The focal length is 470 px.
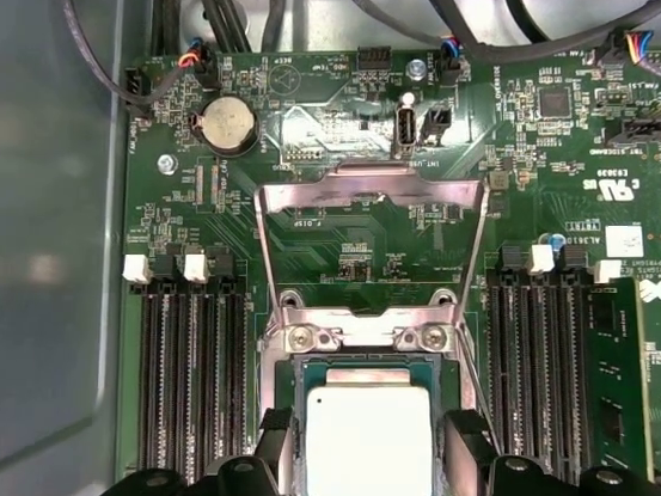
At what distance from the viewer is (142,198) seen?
179 millimetres

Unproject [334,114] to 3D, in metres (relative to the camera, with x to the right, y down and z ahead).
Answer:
(0.001, -0.051, 0.178)

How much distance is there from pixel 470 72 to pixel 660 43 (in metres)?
0.082

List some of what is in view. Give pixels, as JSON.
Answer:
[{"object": "cpu cover", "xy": [318, 194]}]

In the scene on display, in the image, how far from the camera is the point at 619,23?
165 millimetres

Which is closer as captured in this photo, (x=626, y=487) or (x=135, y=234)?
(x=626, y=487)

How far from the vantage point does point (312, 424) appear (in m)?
0.159

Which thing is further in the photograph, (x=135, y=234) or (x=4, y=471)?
(x=135, y=234)

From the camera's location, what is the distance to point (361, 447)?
0.521 feet

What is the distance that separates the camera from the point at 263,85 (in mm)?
181

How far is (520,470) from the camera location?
10.2 centimetres

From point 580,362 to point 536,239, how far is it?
4.5 centimetres

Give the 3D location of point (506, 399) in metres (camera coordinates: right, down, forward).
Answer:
(0.061, 0.053, 0.164)

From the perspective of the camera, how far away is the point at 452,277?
0.171 metres

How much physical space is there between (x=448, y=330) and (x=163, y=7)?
176 millimetres

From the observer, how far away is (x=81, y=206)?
15.7 cm

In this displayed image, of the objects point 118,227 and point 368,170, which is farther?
point 118,227

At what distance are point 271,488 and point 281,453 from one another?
0.024 m
